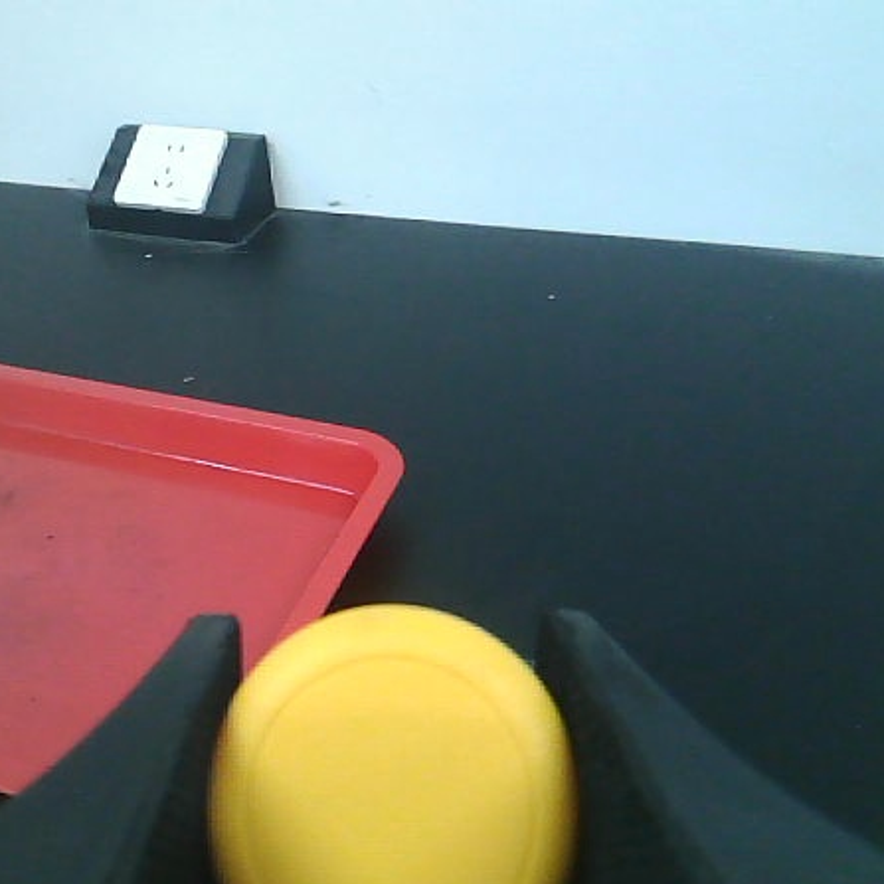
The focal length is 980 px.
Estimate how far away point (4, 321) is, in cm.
75.6
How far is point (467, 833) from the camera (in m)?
0.07
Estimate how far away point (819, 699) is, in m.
0.43
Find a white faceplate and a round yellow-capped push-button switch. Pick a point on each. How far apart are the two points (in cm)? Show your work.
White faceplate: pixel (173, 176), depth ≈ 87.2 cm
Round yellow-capped push-button switch: pixel (394, 776), depth ≈ 8.6 cm
Difference across the image ≈ 32.8 cm
Depth difference = 87.2 − 8.6 = 78.6 cm
Straight-line distance = √(difference across the image² + depth difference²) = √(32.8² + 78.6²) = 85.2 cm
